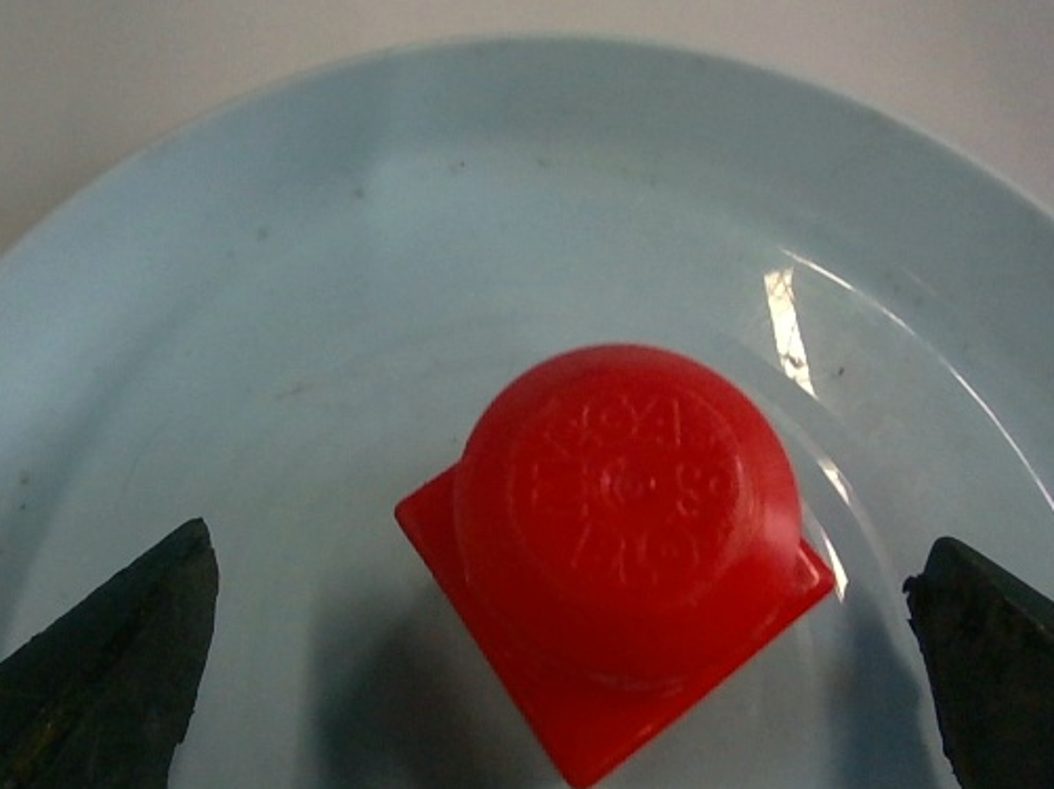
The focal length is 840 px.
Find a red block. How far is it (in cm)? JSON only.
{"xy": [622, 546], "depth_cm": 7.3}
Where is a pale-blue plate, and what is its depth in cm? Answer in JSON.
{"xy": [221, 307], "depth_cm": 13.0}
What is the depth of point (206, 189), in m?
0.131
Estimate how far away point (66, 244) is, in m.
0.124
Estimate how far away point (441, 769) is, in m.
0.104
